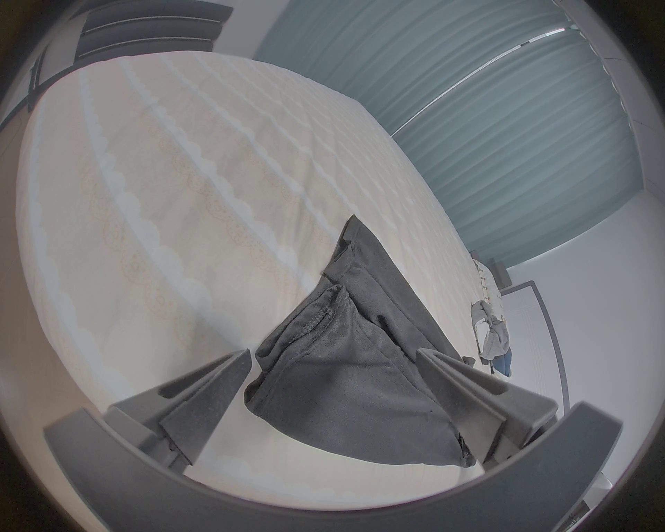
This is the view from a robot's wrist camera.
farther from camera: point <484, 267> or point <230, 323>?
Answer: point <484, 267>
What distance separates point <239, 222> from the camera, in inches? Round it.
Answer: 5 inches
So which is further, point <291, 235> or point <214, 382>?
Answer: point <291, 235>
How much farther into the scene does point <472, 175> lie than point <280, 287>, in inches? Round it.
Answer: 39 inches
